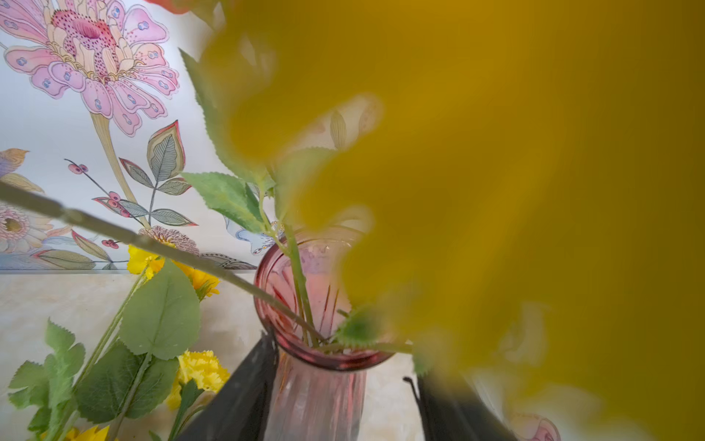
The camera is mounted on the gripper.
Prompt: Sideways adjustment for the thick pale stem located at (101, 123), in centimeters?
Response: 28.7 cm to the left

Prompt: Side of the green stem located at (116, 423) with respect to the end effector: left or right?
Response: left

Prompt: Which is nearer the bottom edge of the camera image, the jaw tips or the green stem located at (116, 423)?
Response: the green stem located at (116, 423)

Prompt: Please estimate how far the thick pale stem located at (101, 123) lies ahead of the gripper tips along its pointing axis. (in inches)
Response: 9.3 in

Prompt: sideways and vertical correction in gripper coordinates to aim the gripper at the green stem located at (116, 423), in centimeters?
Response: 19.1 cm to the left; 15.1 cm down

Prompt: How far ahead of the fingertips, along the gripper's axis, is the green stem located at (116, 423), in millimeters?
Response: 46 mm

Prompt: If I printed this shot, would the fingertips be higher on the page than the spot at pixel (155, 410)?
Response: yes

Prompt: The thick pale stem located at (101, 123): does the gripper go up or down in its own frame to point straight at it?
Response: up

